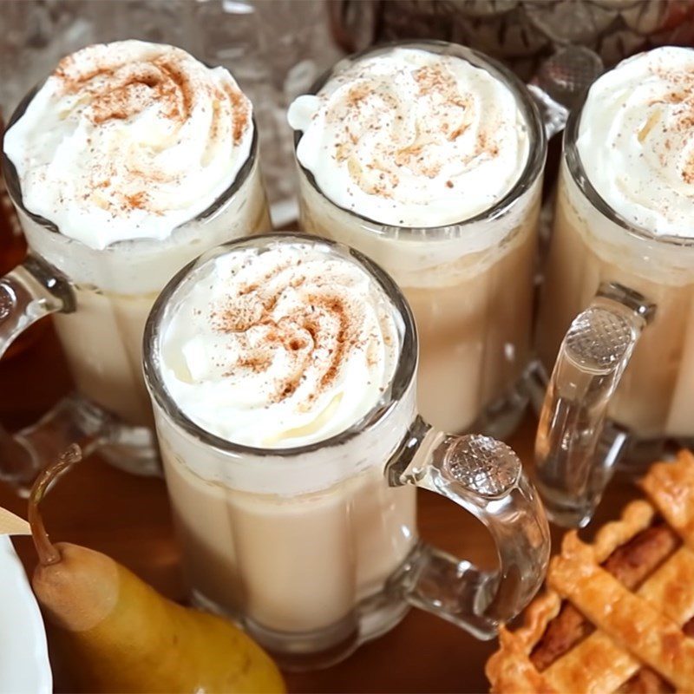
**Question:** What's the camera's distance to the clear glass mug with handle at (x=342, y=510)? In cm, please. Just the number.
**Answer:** 53.6

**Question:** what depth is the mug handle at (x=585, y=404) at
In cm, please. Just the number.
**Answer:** 54.9

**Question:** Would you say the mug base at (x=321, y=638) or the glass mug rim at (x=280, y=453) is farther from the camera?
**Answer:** mug base

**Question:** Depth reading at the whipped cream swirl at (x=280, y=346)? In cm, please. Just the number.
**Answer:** 52.1

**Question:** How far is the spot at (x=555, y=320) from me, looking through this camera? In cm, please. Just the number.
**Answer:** 62.2

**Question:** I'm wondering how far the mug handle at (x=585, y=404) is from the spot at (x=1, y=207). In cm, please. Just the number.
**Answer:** 23.2

